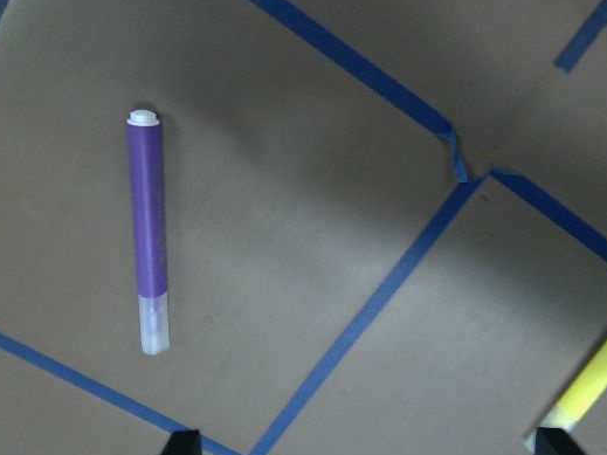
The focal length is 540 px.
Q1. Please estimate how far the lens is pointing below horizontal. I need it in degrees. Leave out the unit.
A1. 70

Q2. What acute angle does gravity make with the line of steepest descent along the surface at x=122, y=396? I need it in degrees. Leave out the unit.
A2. 90

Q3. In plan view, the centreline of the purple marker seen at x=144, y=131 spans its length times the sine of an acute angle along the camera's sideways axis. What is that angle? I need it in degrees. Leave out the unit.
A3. 1

